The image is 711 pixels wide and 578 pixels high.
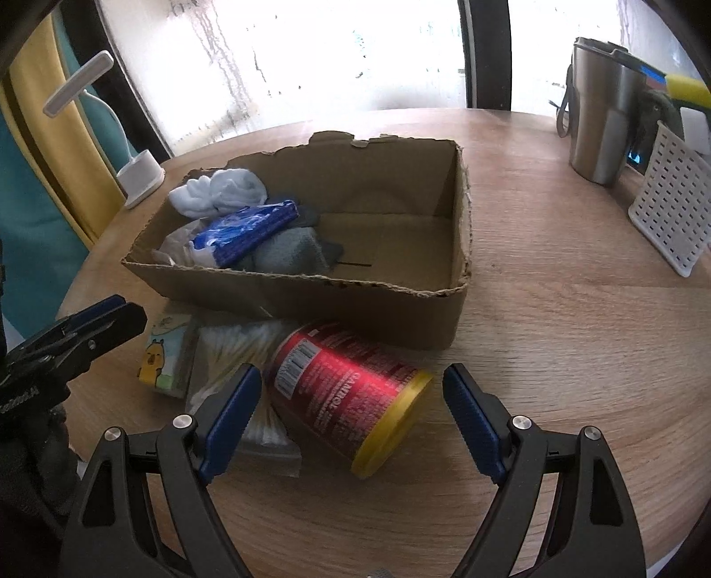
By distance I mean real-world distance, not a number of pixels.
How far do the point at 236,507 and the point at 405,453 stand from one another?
111 mm

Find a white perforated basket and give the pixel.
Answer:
(671, 209)

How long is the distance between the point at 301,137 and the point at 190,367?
0.354 meters

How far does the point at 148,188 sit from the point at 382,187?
1.615ft

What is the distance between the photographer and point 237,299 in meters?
0.155

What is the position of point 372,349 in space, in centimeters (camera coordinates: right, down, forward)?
(0.8, 2.5, 11.7)

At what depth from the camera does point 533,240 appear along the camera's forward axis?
0.181m

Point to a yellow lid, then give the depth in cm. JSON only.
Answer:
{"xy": [395, 427], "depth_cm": 9.1}

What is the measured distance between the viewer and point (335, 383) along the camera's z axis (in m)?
0.103

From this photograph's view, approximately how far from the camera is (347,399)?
9.8 cm

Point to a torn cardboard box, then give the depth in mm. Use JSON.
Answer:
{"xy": [378, 303], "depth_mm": 112}

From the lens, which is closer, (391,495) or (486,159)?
(391,495)

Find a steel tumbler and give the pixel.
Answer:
(605,111)

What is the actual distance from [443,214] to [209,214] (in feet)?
0.642

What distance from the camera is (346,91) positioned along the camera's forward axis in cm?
41.7

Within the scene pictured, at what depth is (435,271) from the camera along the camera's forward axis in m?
0.180

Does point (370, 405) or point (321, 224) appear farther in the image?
point (321, 224)

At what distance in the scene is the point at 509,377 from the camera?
0.134 m

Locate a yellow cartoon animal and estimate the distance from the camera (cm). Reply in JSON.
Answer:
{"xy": [158, 356], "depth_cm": 16.2}

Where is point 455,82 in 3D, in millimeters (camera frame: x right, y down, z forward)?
(185, -374, 364)

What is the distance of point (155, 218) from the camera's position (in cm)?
20.2

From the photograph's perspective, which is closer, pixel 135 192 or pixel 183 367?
pixel 183 367
